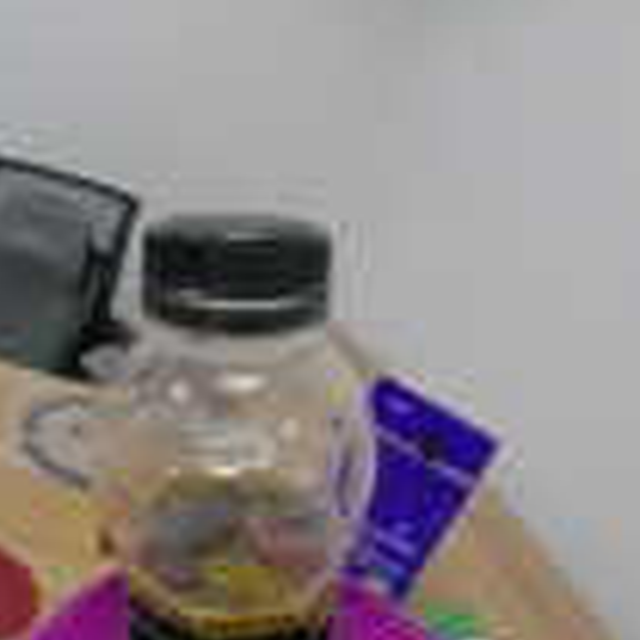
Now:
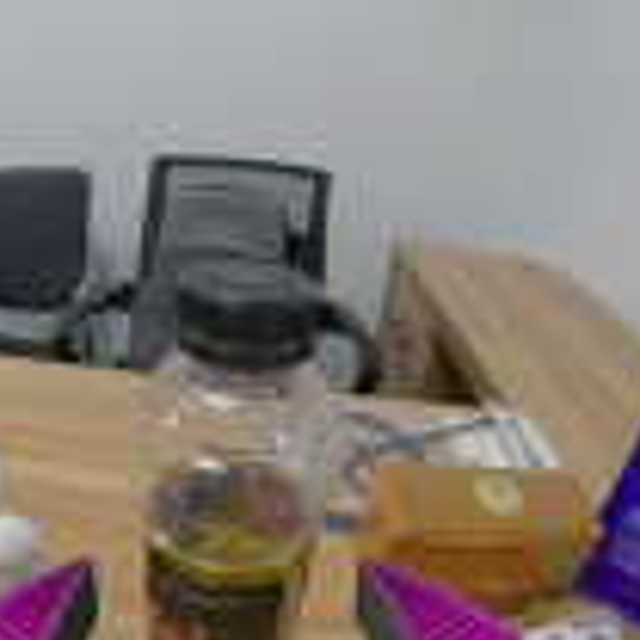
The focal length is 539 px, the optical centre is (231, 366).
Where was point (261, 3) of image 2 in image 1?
[128, 31]
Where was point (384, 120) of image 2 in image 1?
[206, 161]
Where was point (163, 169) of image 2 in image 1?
out of view
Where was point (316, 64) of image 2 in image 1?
[159, 98]
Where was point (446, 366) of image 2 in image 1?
hidden
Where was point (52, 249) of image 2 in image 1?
out of view
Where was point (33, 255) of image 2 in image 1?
out of view
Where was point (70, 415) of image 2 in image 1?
out of view
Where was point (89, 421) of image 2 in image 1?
out of view
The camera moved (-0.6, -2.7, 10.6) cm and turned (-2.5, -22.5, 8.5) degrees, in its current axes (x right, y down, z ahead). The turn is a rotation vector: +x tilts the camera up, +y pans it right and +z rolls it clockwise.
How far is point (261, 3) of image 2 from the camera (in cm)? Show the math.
Same point in image 1: (128, 31)
Lens distortion: too large to triangulate
Depth ≈ 129.1 cm
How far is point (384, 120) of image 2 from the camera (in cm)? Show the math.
Same point in image 1: (206, 161)
Lens distortion: too large to triangulate
Depth ≈ 141.6 cm
